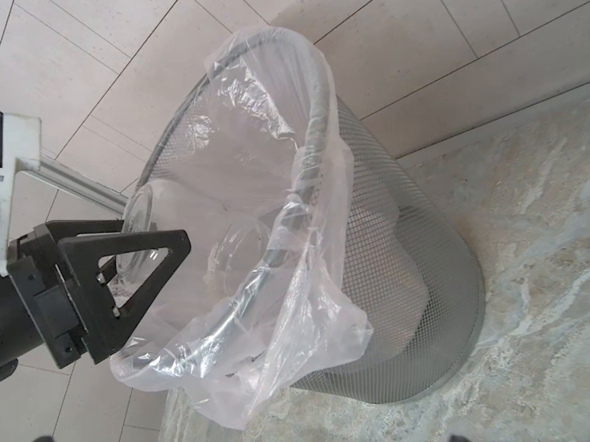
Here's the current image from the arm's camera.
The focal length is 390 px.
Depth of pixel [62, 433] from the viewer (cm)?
Depth: 63.1 centimeters.
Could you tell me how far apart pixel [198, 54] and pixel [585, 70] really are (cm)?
Straight line: 40.0 centimeters.
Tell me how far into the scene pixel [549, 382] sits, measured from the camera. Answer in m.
Estimated at 0.351 meters.
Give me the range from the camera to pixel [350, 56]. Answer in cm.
I'd say 44.0 centimeters.
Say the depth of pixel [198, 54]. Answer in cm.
I'd estimate 44.7 centimeters.
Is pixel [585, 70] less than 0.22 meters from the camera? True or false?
false
